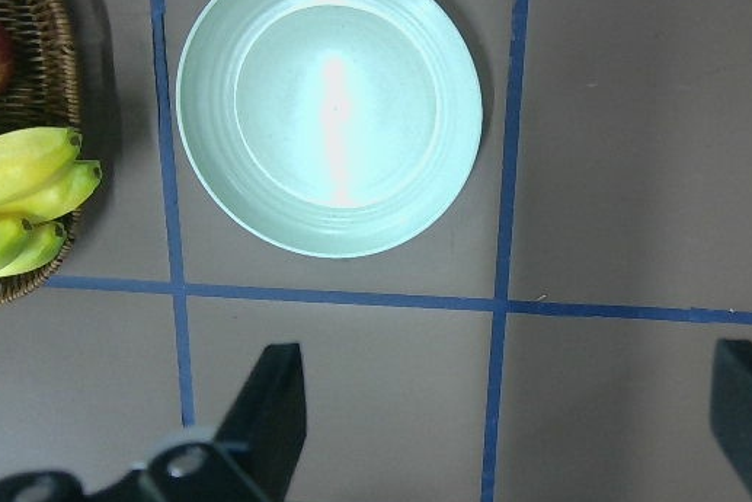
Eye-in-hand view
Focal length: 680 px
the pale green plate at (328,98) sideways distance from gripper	Left: 10.5 cm
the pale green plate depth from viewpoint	45.2 cm
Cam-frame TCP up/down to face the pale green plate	Up
